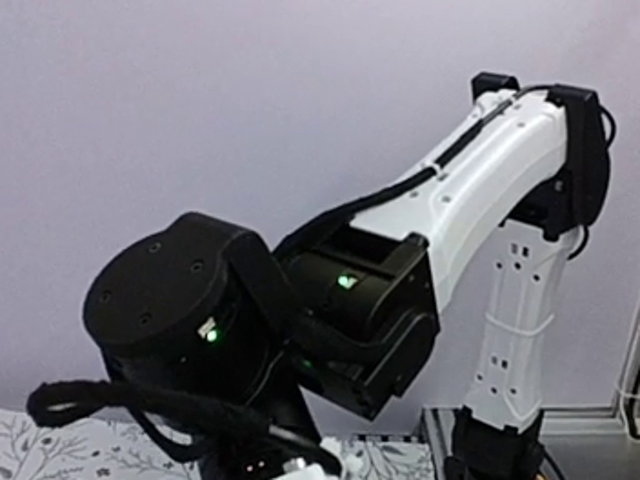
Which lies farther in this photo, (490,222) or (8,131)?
(8,131)

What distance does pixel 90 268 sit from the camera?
76.8 cm

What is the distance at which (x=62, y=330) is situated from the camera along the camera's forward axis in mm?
797

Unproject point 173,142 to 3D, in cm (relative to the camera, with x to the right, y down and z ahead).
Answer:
(-17.3, -11.5, 71.5)

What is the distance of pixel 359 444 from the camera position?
2.421 ft

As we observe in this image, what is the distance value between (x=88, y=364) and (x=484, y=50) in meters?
0.651

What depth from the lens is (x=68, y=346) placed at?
80.5cm

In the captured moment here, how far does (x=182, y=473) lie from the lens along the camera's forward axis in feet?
2.191

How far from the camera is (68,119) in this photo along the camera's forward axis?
2.338 ft

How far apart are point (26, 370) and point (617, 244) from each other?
829 mm

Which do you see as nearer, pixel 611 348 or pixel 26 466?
pixel 26 466

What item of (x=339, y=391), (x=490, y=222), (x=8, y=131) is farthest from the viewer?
(x=8, y=131)

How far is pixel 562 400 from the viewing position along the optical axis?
2.618ft

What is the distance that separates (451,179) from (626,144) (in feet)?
1.495

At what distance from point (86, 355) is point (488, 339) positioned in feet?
1.824

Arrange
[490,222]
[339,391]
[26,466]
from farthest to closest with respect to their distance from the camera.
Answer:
[26,466], [490,222], [339,391]

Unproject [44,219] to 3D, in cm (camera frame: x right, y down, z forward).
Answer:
(-35.5, -3.2, 75.1)

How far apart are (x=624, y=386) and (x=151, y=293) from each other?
77.1 cm

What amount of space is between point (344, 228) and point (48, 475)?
0.536 meters

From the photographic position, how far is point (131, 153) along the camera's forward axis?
0.722 meters

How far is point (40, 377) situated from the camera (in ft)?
2.690

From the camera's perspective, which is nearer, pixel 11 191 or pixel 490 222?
pixel 490 222

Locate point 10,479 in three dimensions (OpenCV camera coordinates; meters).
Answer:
(-0.372, 0.267, 0.632)
